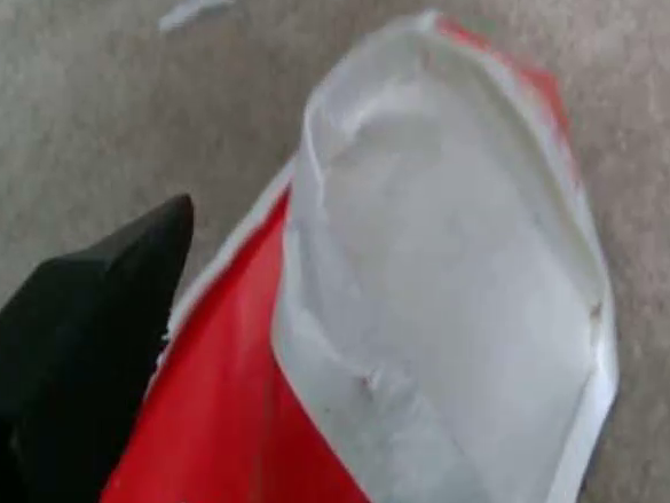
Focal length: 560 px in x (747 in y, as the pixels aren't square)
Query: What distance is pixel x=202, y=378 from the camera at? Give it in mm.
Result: 164 millimeters.
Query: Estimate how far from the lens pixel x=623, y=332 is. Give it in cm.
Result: 15.4 centimeters.
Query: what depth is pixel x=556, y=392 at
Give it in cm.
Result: 14.1 centimeters.
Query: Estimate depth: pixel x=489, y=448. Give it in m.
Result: 0.133 meters.
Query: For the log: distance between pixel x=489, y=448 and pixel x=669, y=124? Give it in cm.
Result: 11.4 centimeters.
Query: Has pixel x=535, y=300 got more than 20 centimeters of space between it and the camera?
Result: No.
